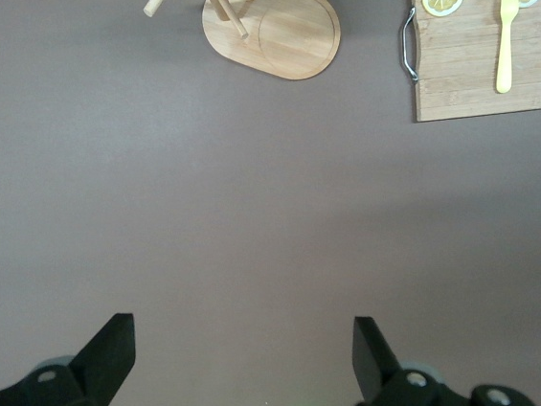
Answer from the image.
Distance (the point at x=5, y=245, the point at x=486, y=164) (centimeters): 84.0
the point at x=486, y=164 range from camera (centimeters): 61.9
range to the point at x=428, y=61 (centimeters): 57.5
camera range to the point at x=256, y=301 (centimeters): 66.2
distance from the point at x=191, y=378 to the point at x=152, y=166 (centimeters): 39.7
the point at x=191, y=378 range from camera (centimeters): 68.9
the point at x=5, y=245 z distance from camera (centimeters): 64.3
